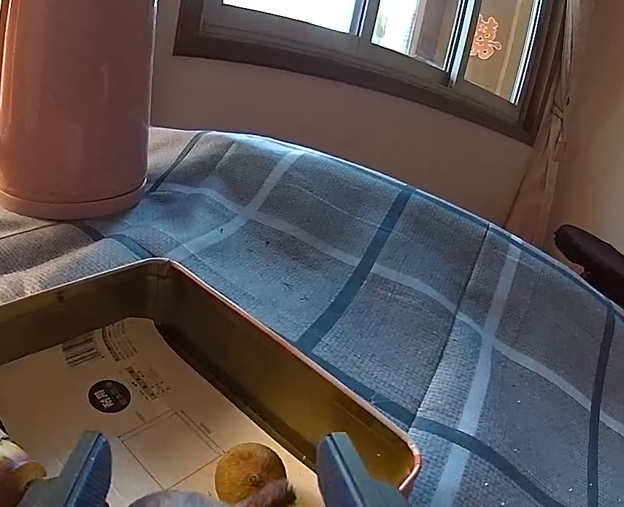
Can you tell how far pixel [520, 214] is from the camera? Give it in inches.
85.3in.
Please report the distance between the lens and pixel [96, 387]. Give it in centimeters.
17.3cm.
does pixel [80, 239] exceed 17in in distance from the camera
No.
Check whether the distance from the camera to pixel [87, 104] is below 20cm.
No.
